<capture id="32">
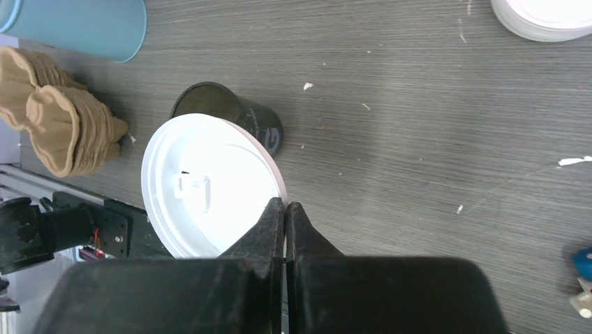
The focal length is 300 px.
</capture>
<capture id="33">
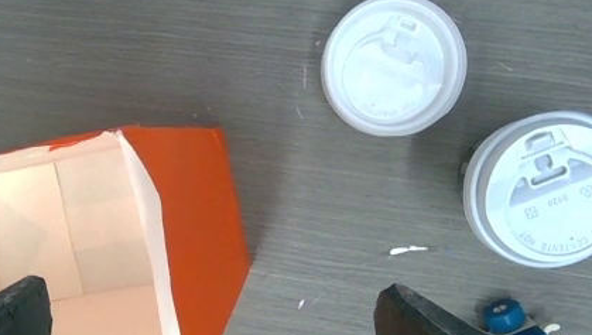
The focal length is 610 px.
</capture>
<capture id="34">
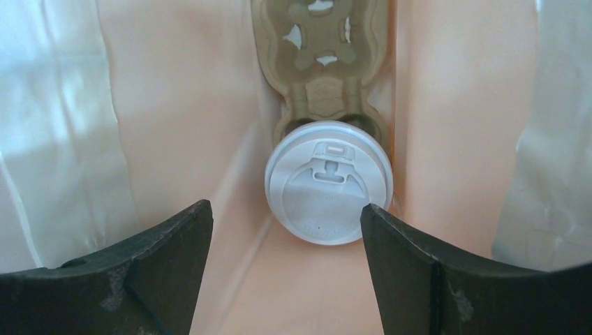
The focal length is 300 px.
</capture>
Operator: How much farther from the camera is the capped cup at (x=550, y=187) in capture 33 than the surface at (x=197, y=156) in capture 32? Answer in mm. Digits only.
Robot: 188
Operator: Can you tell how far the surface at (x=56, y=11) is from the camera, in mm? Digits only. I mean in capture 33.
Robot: 457
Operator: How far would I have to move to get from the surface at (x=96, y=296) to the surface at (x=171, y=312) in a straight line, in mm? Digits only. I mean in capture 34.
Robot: 44
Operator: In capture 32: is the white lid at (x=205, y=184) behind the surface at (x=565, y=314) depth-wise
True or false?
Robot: false
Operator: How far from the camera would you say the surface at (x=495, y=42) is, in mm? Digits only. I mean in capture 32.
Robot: 240
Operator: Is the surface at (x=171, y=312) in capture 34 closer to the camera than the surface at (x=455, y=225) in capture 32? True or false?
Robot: true
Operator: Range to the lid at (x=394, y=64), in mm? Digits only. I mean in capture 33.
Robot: 428
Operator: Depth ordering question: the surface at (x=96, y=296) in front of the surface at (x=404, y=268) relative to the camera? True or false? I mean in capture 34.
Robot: true
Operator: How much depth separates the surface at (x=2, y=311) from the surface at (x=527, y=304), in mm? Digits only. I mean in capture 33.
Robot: 359
